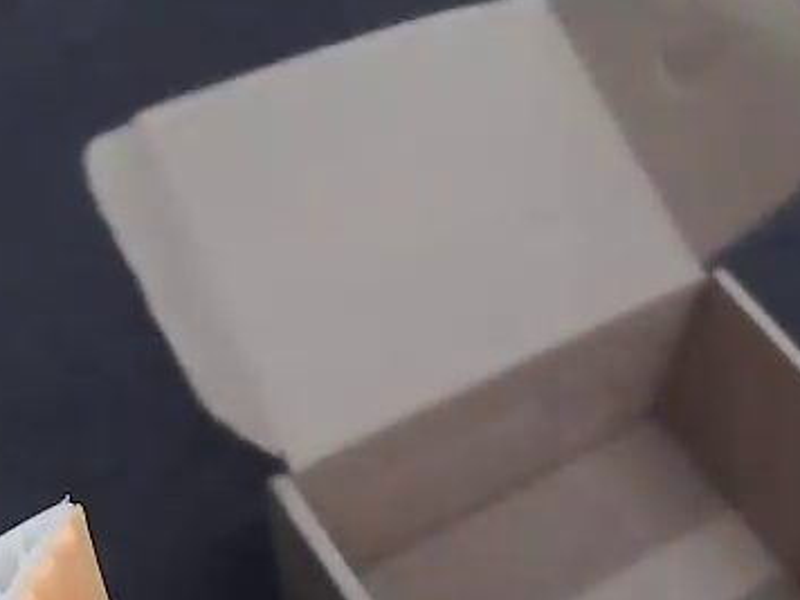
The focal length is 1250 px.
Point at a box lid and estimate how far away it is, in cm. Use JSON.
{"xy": [371, 223], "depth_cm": 38.6}
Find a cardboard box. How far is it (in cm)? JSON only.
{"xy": [580, 515], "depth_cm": 46.3}
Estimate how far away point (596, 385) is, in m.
0.441
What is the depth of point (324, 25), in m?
0.620
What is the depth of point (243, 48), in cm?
60.0
